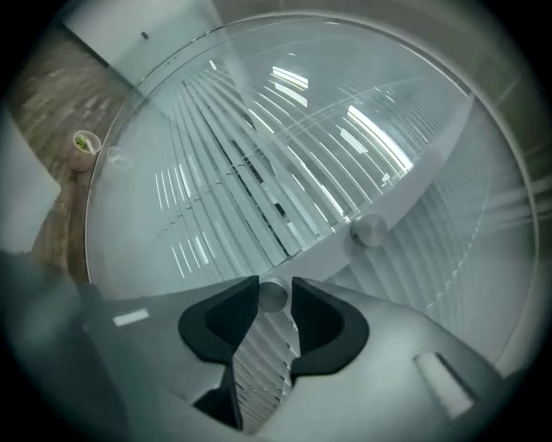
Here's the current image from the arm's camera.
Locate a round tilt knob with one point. (273, 296)
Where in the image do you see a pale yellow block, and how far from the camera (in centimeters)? I don't see the pale yellow block anywhere in the frame.
